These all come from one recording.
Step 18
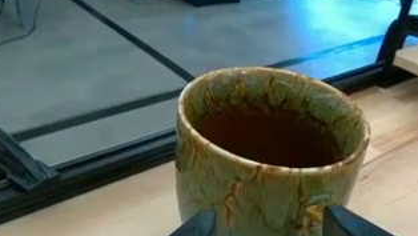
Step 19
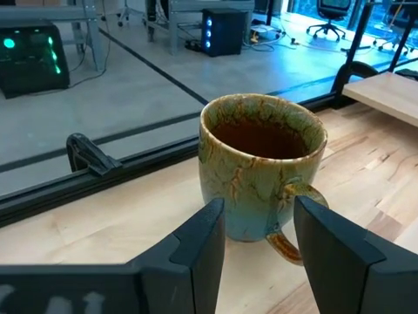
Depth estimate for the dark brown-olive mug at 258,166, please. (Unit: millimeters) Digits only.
181
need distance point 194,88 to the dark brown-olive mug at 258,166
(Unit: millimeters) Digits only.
2436
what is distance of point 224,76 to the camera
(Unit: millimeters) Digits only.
2819
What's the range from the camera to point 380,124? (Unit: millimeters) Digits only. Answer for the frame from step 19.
478
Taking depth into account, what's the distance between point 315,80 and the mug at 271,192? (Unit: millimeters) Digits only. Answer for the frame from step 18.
93
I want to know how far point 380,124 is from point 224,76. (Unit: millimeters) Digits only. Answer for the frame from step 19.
2461
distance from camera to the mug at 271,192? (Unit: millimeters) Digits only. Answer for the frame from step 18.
185
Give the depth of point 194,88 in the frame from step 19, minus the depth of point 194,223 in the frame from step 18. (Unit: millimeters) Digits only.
2440
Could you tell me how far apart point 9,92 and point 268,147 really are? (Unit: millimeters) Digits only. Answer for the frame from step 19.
2414
